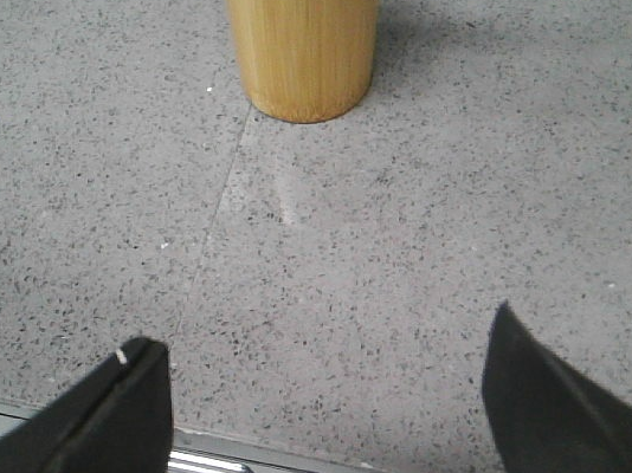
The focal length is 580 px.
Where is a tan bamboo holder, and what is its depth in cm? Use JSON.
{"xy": [301, 0], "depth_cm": 26.6}
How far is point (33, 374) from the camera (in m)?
0.266
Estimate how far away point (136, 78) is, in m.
0.360
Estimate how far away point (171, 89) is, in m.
0.354
